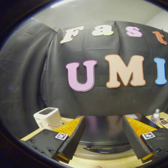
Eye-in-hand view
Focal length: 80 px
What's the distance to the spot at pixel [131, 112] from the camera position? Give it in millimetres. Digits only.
538
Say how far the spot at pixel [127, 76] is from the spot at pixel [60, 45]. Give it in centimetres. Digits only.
82.9
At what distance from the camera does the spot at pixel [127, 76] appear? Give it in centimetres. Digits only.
54.3
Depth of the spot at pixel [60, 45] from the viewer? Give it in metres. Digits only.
0.769
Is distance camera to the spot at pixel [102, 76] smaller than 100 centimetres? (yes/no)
yes
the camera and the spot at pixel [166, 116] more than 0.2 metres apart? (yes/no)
yes
